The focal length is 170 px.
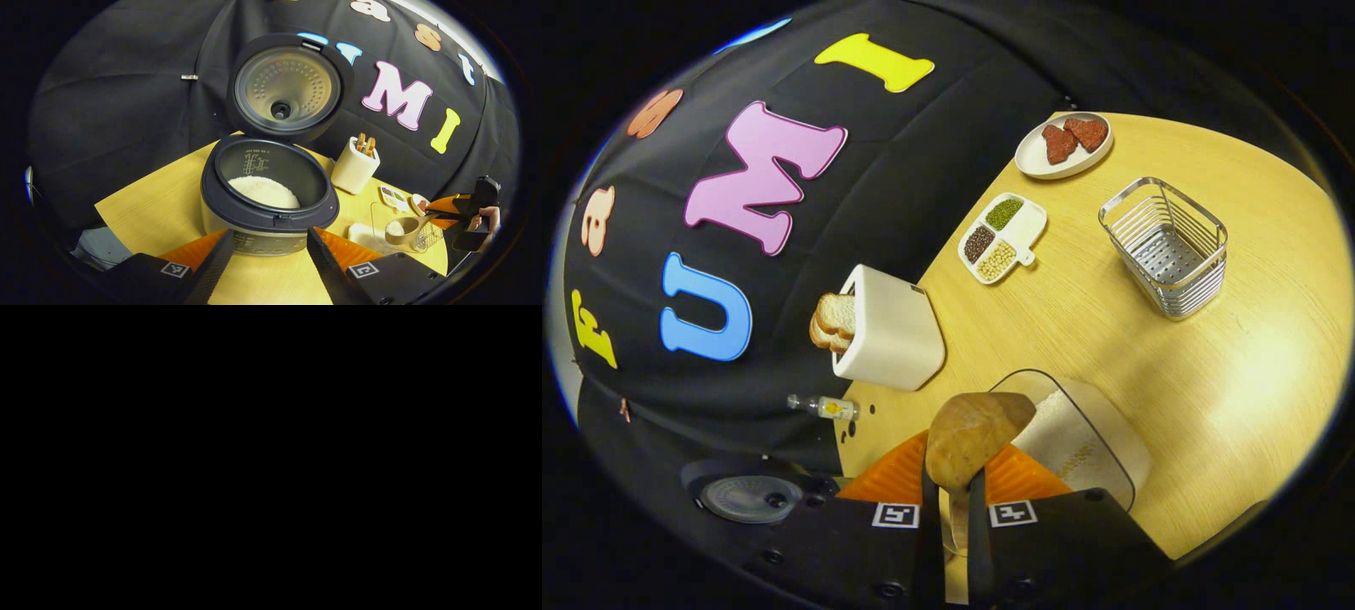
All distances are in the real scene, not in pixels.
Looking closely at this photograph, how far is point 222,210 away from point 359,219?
42.7cm

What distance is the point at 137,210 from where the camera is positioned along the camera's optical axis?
25.1 centimetres

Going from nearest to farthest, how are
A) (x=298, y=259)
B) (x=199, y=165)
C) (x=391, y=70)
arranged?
(x=298, y=259) < (x=199, y=165) < (x=391, y=70)

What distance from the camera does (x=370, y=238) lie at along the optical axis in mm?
329

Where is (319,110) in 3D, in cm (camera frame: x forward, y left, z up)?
(33.1, -10.3, 10.2)

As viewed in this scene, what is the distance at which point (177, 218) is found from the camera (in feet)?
0.925

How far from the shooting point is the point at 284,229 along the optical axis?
0.180 m

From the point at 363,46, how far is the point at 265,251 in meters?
0.959

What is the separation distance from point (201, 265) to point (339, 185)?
55.5cm

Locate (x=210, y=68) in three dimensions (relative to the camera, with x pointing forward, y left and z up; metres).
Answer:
(0.804, 0.355, 0.560)

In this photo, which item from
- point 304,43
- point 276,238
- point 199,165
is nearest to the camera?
point 276,238

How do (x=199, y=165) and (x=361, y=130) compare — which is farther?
(x=361, y=130)

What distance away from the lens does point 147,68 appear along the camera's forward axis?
1.625ft

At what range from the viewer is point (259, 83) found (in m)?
0.295

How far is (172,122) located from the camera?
2.674ft

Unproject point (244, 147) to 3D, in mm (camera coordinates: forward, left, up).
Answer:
(346, 56, 13)

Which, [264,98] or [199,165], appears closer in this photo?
[264,98]

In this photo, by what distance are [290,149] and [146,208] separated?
361mm

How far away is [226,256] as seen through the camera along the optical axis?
110 millimetres

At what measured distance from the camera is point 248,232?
6.95 inches

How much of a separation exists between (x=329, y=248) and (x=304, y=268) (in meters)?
0.236

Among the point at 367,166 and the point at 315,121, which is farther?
the point at 367,166

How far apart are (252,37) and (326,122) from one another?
760 mm
